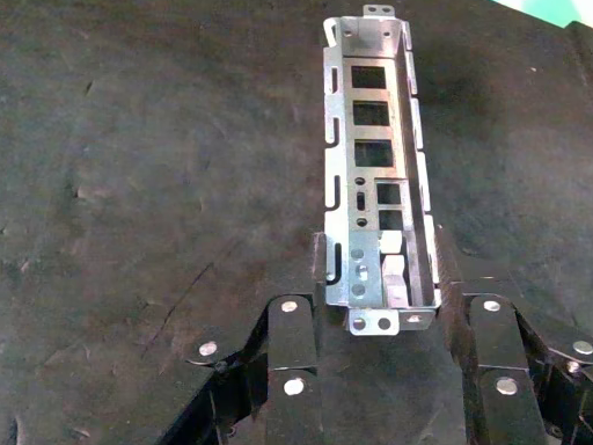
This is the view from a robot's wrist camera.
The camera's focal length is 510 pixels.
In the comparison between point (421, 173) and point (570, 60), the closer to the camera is point (421, 173).
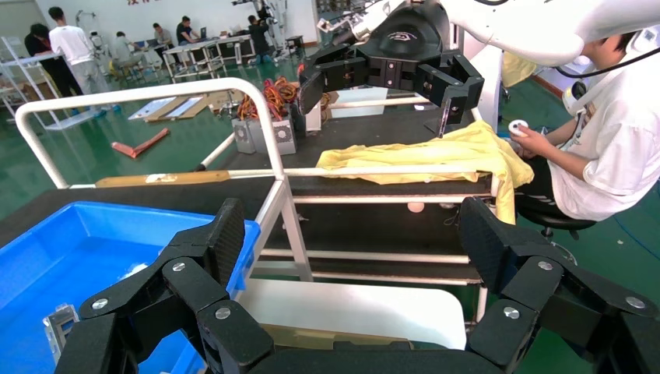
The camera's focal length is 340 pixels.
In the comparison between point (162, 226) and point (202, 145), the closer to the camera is point (162, 226).
